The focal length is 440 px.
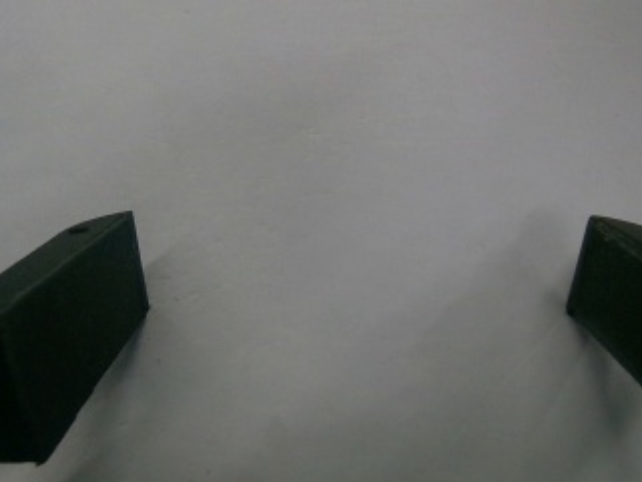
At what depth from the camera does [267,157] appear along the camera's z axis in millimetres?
113

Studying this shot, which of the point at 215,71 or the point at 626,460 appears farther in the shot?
the point at 215,71

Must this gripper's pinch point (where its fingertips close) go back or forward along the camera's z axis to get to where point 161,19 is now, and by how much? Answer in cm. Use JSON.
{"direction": "forward", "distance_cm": 2.5}

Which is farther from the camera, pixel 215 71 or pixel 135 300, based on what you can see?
pixel 215 71

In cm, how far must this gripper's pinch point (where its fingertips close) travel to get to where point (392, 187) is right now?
1.5

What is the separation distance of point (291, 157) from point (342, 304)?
0.134 feet

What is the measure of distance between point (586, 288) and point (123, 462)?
0.311 feet

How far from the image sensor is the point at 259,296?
0.321 ft

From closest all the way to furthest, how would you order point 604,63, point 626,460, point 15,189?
point 626,460
point 15,189
point 604,63

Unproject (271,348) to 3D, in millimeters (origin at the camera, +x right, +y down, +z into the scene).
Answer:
(-10, 23, 93)

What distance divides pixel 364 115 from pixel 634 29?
0.311 feet

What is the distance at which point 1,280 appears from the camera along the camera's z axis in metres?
0.061

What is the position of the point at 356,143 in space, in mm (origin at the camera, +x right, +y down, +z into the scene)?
(9, -26, 115)

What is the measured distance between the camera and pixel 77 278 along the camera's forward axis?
0.219ft

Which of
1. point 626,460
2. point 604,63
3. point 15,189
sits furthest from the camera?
point 604,63

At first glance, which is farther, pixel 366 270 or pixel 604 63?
pixel 604 63

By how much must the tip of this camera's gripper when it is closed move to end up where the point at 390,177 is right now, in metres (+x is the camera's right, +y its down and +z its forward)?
(0.011, -0.012, 0.003)

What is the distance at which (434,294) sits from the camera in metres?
0.098

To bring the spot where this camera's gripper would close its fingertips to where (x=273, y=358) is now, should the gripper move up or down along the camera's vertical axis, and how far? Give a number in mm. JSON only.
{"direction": "down", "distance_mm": 29}

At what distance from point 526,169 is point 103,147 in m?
0.110

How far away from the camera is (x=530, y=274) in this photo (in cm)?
10.1

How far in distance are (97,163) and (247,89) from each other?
44 mm

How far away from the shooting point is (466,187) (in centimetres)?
11.0

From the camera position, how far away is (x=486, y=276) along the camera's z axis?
100mm

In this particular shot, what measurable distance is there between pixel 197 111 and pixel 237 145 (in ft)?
0.053

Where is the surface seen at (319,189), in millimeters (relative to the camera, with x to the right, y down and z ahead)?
(0, -13, 109)

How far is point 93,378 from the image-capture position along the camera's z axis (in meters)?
0.071
